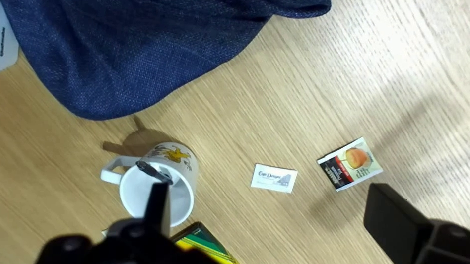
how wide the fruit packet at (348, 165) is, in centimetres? 6.2 centimetres or so.
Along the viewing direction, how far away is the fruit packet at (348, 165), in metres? It's roughly 0.481 metres from the lens.
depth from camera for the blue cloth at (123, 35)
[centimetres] Maybe 42.8 centimetres.
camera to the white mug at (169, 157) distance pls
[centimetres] Around 45.5 centimetres.
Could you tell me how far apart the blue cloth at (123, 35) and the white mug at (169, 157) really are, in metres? The distance is about 0.155 metres.
